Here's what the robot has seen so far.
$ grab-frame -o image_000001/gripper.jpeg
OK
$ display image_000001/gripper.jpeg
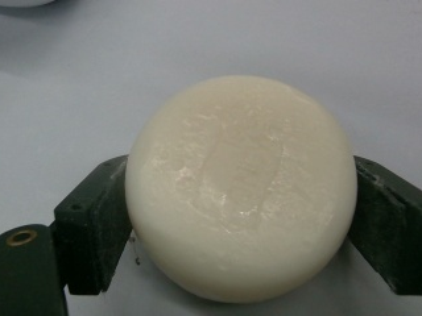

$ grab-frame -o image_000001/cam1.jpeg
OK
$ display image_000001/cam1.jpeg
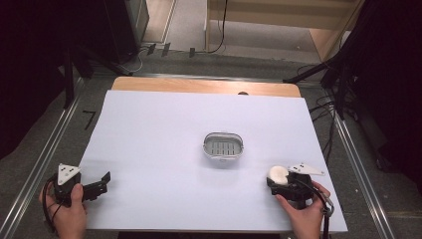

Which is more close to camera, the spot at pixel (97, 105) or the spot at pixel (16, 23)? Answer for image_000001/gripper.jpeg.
spot at pixel (97, 105)
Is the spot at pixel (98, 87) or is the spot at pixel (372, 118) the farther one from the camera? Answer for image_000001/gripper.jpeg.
spot at pixel (98, 87)
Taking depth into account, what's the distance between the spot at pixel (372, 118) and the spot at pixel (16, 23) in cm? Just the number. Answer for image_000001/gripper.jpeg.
18.9
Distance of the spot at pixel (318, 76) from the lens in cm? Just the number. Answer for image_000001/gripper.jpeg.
12.4
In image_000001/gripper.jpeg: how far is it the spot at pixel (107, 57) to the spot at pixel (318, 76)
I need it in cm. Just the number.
10.0
